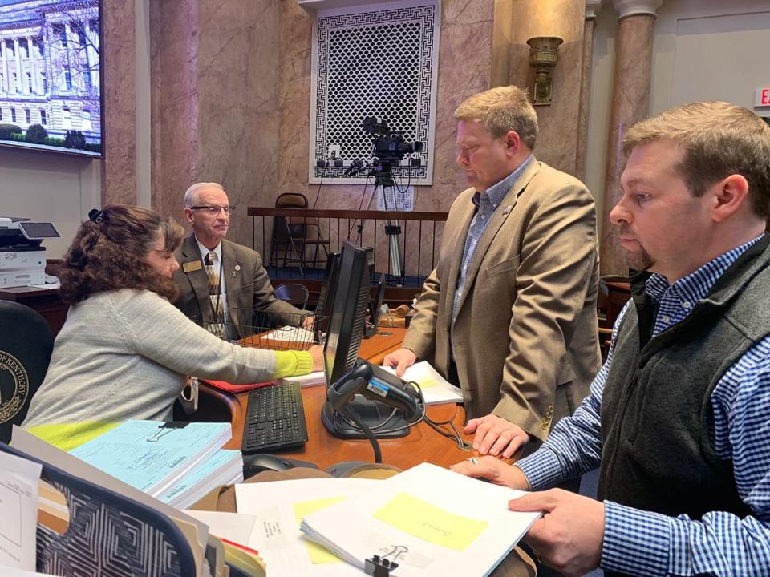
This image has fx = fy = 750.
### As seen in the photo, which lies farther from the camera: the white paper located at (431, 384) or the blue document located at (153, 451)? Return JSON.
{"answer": "white paper"}

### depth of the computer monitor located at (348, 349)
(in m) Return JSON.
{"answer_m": 1.46}

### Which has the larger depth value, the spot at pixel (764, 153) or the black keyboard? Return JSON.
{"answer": "black keyboard"}

